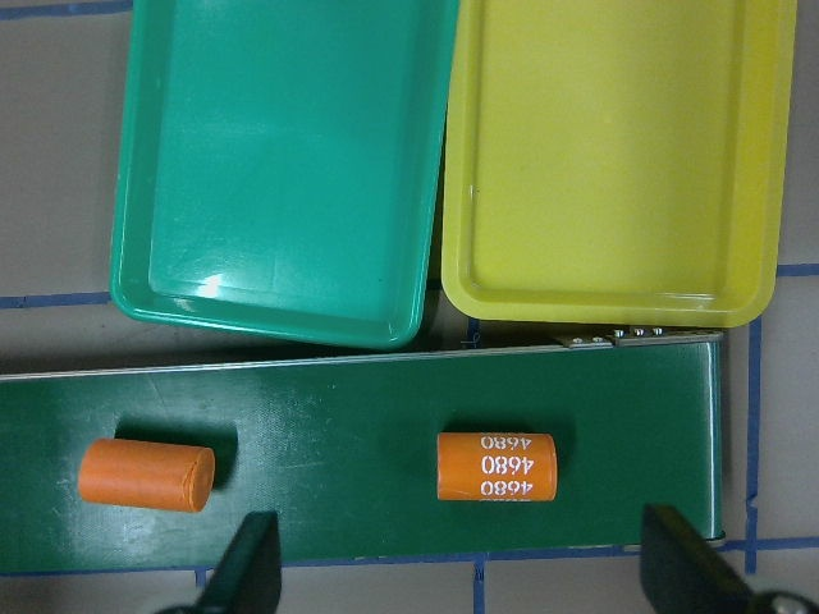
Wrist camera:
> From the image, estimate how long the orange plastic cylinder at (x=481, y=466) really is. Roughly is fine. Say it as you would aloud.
Eighty-two millimetres.
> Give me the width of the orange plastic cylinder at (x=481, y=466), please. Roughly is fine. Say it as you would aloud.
Forty-six millimetres.
